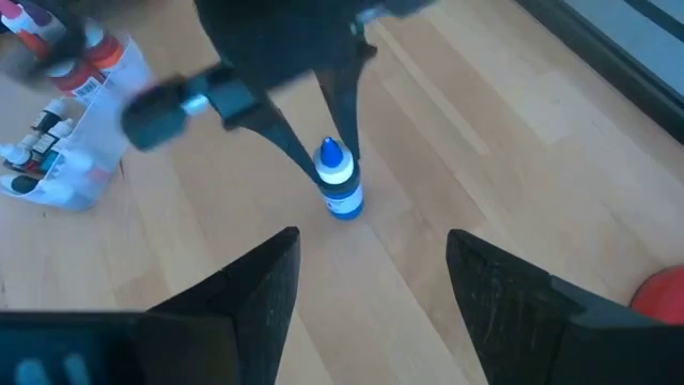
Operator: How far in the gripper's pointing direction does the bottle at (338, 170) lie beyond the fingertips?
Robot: In the pointing direction, the distance still to close between the jaws and the bottle at (338, 170) is 132 mm.
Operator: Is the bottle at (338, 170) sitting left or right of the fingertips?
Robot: Aligning the TCP with the bottle at (338, 170) requires a shift to the left.
